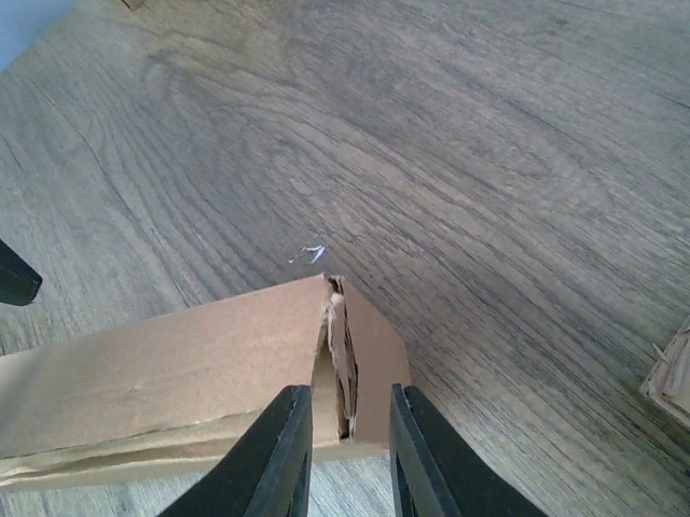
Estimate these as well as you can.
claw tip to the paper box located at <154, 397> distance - 6 centimetres
